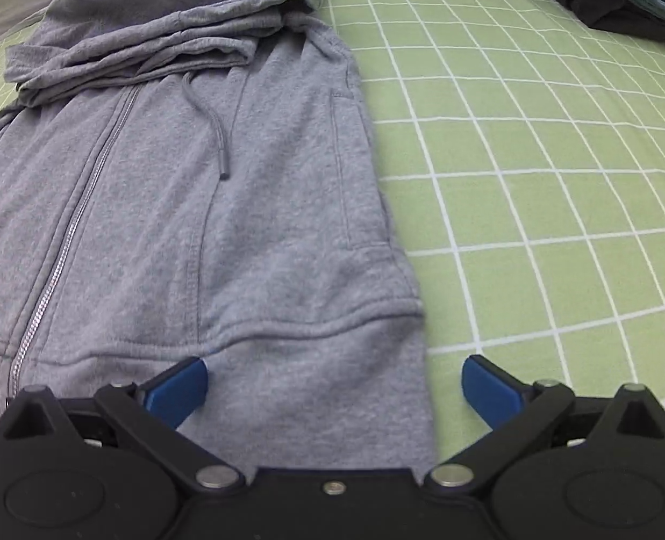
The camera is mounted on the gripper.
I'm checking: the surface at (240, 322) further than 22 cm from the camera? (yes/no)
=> no
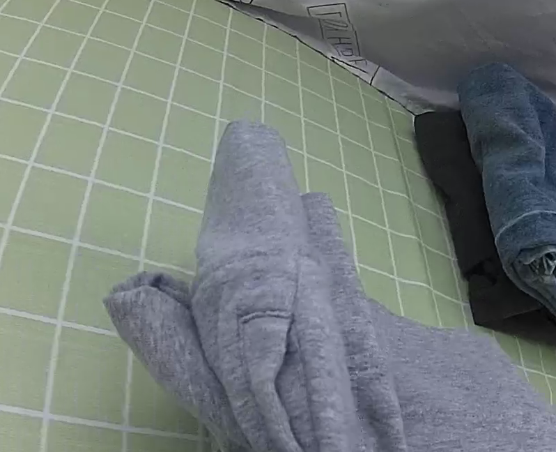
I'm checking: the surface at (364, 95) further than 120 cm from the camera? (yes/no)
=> no
